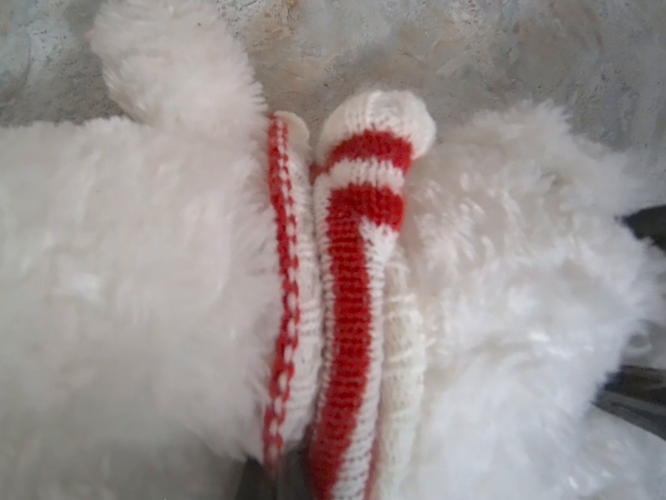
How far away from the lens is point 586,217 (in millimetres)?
113

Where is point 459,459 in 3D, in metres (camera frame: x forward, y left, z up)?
(0.102, -0.027, -0.043)

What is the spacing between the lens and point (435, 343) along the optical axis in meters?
0.10

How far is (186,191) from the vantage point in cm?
8.8

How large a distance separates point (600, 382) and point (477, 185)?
54 mm

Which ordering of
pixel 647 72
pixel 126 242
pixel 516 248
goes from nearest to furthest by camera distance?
1. pixel 126 242
2. pixel 516 248
3. pixel 647 72

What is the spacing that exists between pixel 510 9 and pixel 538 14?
0.02 meters

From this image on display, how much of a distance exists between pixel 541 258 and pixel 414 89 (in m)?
0.12

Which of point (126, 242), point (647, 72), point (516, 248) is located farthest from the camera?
point (647, 72)

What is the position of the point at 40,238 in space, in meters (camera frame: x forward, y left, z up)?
(0.077, 0.059, 0.002)

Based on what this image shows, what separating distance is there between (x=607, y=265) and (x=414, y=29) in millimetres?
131

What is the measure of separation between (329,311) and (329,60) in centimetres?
12.5

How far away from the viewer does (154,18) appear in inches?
4.50

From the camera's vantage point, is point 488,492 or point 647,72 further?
point 647,72

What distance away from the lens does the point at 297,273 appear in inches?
3.48

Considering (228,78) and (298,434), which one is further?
(228,78)

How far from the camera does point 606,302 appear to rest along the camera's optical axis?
110 millimetres

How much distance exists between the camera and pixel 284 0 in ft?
0.55

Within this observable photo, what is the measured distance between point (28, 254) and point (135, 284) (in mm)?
22

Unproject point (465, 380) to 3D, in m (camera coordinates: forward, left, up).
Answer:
(0.099, -0.028, -0.026)

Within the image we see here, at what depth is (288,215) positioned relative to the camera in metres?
0.09

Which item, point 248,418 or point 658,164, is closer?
point 248,418

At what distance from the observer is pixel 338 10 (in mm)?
179
